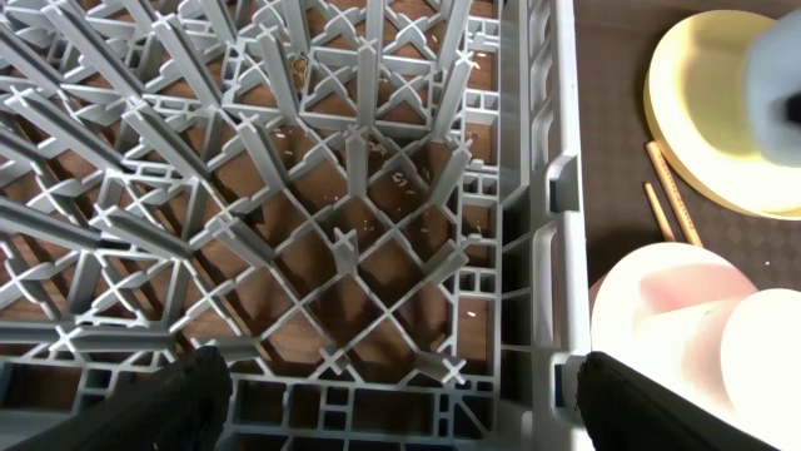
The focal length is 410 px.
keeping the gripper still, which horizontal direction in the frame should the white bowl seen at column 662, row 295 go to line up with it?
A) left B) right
A
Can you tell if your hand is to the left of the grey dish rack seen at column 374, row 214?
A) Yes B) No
B
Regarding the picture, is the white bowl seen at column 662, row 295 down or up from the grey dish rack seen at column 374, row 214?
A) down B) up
A
